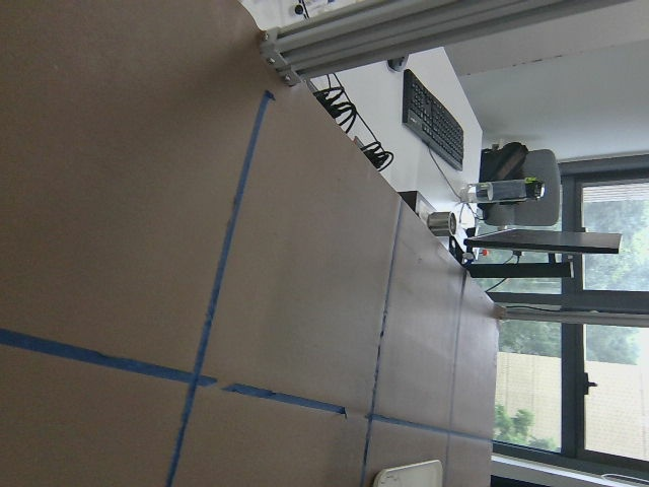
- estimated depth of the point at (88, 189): 36.1cm
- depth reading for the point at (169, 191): 42.7cm
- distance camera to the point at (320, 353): 65.9cm
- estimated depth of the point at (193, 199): 45.1cm
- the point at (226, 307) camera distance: 49.6cm
